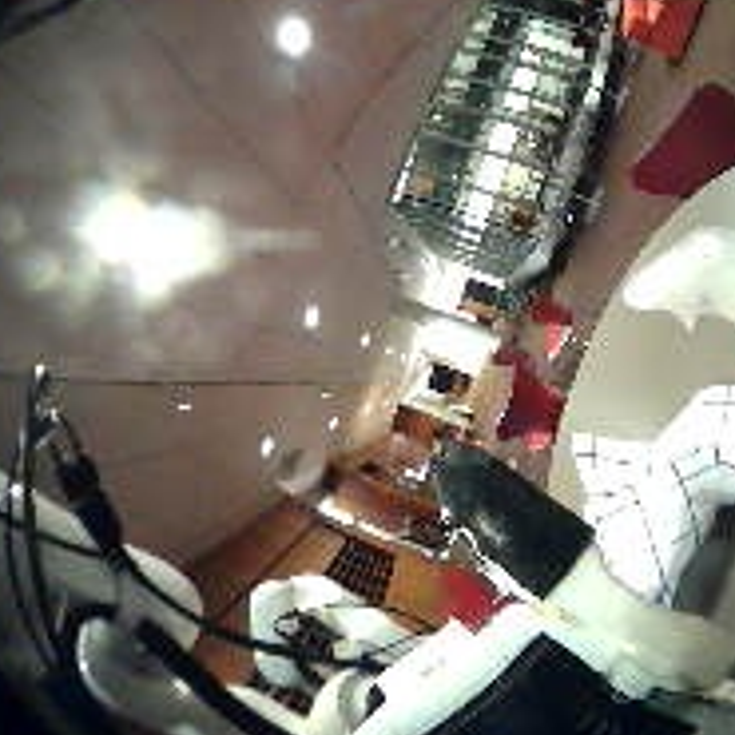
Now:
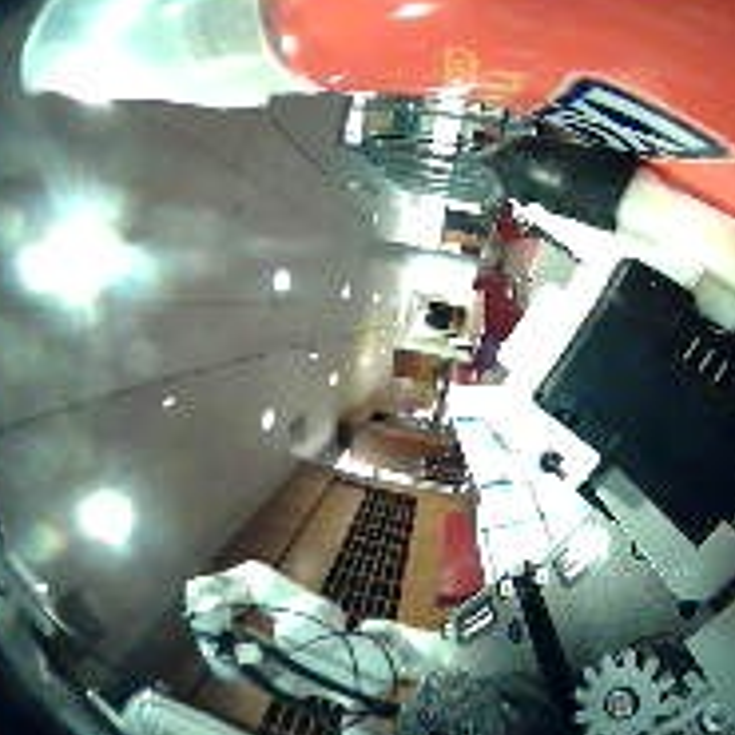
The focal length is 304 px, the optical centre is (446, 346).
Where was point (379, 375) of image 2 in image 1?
[377, 427]
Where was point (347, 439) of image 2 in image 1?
[334, 483]
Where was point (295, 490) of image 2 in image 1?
[275, 524]
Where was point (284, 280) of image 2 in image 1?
[313, 316]
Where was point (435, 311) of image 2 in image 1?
[438, 374]
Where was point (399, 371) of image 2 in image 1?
[397, 427]
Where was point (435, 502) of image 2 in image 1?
[412, 563]
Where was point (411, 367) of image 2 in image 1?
[411, 425]
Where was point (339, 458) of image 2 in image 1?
[323, 501]
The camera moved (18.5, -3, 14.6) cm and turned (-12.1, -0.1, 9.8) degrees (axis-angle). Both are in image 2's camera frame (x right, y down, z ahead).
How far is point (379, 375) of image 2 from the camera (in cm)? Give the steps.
Match in image 1: (377, 427)
Lens distortion: small
With the camera's turn undone = (377, 427) rotated by (12.1, 0.1, -9.8) degrees = (389, 371)
Disparity in x = 389 - 379 = 10 px
Pixels from centre = 389 - 446 = -57 px
Depth = (focal length * move right - pixels from centre * move ahead) / disparity = (304 * 18.5 - (-57) * 14.6) / 10 = (5624 - (-832.2)) / 10 = 6456.2 / 10 = 645.6 cm
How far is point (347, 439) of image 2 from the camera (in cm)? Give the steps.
Match in image 1: (334, 483)
Lens distortion: too large to triangulate
Depth ~ 554.2 cm
